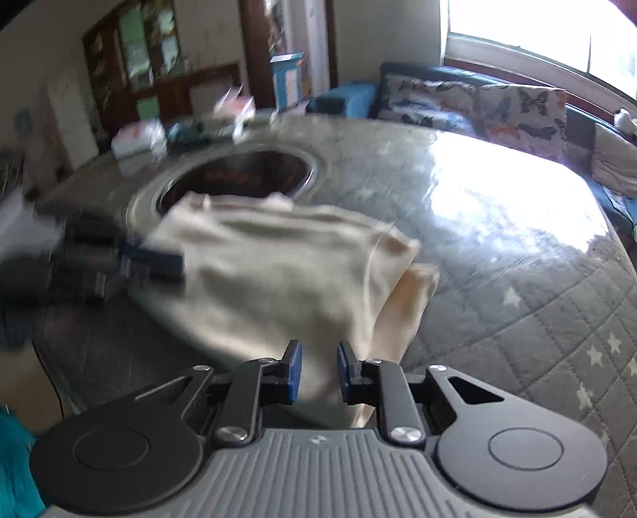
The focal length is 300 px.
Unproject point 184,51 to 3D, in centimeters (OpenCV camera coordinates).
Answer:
(-132.8, -223.9, 206.7)

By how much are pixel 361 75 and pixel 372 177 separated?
1.968m

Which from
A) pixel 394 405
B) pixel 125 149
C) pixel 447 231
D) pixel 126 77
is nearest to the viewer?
pixel 394 405

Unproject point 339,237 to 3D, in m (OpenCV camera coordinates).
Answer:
(0.017, -0.033, 0.241)

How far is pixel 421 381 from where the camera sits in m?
0.087

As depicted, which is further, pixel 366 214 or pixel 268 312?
pixel 366 214

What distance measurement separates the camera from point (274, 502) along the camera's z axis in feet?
0.122

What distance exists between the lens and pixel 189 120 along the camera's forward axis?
0.750 m

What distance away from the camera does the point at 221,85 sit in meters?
2.160

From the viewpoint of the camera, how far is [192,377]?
0.258 feet

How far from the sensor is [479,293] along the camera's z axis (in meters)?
0.226

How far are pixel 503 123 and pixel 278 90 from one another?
2.447 metres

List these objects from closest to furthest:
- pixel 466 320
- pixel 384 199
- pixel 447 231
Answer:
pixel 466 320 → pixel 447 231 → pixel 384 199

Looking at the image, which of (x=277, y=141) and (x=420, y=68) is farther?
(x=420, y=68)

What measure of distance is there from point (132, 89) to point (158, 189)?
4.455 meters

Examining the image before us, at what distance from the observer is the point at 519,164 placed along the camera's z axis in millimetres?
419

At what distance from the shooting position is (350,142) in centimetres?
48.2

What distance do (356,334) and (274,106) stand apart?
9.448ft

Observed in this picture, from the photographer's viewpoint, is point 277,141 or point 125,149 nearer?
point 277,141

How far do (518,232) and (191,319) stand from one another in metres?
0.342

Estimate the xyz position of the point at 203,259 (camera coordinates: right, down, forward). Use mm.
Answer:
(-98, -16, 240)

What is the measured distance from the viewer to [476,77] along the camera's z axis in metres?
1.391

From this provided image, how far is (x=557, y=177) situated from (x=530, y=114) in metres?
1.446
